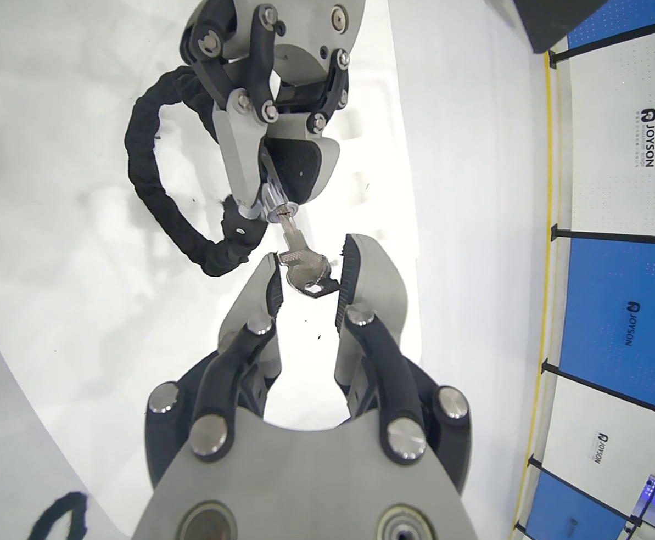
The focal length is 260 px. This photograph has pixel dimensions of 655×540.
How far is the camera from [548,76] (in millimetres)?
1909

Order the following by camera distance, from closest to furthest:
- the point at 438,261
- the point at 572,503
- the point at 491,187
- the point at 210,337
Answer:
1. the point at 210,337
2. the point at 438,261
3. the point at 491,187
4. the point at 572,503

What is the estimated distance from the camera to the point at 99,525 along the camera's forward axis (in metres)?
0.327

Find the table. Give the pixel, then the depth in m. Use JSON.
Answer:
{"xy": [57, 141], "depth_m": 0.229}

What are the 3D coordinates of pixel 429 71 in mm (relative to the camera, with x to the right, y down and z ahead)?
(504, -988, 1227)

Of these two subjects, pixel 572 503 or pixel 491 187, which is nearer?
pixel 491 187

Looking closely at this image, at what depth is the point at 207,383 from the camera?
2.63 inches

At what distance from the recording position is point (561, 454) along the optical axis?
9.855 ft

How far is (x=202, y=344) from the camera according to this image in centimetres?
35.2

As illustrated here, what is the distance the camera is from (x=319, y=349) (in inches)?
18.09

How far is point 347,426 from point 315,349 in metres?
0.405

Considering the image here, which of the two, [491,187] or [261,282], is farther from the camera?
[491,187]

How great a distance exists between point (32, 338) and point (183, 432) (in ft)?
1.117

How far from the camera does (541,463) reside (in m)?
3.280

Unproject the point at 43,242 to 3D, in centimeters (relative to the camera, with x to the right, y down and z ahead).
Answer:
(-29.2, -2.7, 24.1)

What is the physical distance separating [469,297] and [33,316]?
1.999 meters

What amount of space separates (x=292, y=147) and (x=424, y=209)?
139.1cm

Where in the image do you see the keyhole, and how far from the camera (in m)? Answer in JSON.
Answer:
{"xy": [283, 212], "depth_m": 0.144}

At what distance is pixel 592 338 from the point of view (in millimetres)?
2460
